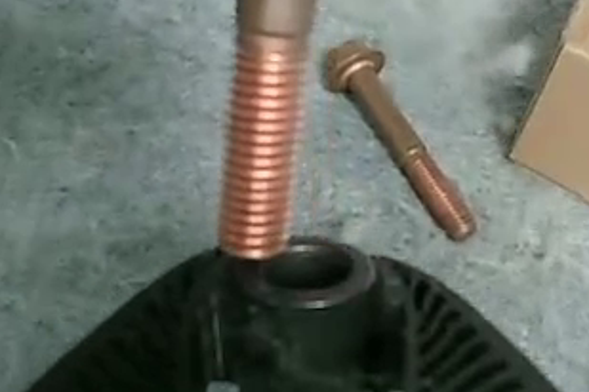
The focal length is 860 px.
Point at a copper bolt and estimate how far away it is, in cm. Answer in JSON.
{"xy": [355, 63], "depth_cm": 27.8}
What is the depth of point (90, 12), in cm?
29.1
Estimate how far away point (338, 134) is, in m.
0.27
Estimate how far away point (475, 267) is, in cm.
24.7
